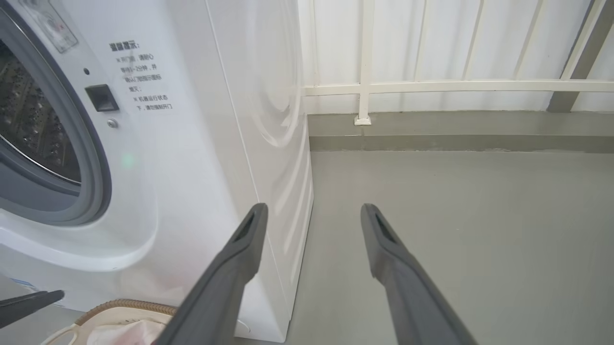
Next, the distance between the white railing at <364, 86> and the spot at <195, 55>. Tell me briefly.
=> Around 81.8 cm, point to point.
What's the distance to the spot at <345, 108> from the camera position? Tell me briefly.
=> Around 100.6 cm.
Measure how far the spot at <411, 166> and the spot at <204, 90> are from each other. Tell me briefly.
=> About 82.2 cm apart.
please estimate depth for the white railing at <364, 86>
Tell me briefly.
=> 87.3 cm or so.
